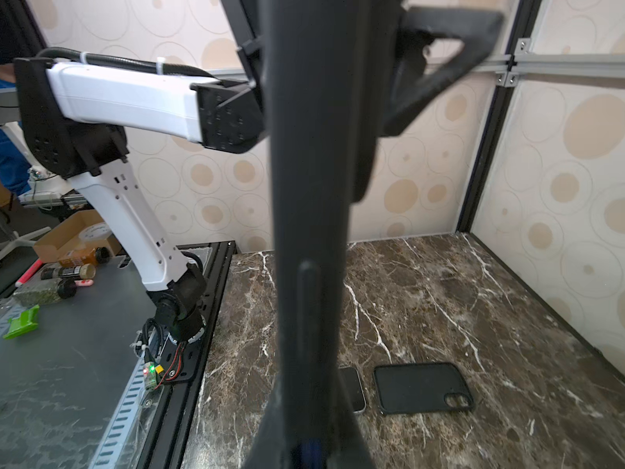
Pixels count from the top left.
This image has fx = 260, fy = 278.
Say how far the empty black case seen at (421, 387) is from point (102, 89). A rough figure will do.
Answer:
Estimated: 57cm.
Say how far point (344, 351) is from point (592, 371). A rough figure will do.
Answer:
Estimated: 42cm.
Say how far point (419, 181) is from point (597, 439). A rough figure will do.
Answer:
Estimated: 58cm.
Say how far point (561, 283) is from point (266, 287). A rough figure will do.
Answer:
Estimated: 65cm.
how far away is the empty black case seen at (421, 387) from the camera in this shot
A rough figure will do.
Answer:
Roughly 44cm.
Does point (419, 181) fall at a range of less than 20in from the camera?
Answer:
no
